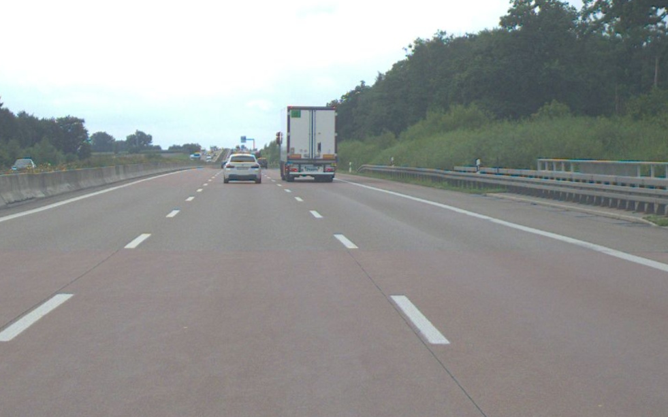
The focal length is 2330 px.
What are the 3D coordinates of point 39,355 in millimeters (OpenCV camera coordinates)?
(-2181, 1084, 17294)

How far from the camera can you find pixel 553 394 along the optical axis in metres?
14.8

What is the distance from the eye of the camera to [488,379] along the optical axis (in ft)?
51.5

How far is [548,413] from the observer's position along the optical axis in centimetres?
1375

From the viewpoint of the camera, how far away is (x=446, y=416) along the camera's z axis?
1355cm

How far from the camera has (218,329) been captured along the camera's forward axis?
19.9m

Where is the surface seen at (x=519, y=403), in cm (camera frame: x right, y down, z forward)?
(113, 118, 1425)

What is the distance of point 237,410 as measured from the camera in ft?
45.2

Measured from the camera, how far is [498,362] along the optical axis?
56.0ft

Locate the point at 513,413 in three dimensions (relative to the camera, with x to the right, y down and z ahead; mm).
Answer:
(1062, 1201, 13815)

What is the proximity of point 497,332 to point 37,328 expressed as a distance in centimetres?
388

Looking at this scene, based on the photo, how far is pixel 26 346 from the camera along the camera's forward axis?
18047mm

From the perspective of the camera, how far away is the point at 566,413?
45.2 feet
